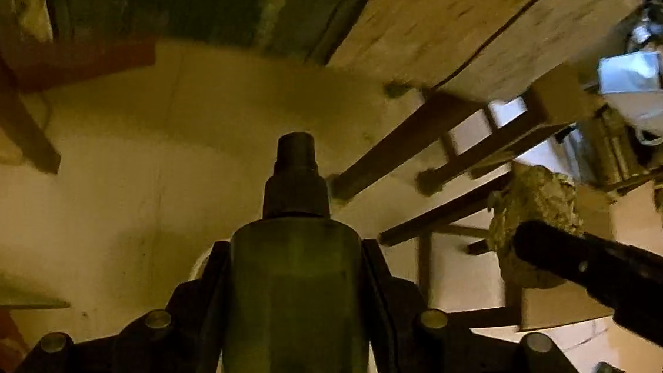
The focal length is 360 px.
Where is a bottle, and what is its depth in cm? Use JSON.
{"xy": [296, 311], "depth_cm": 8.2}
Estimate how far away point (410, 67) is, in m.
0.318
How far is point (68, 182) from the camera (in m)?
0.601
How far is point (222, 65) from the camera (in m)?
0.817
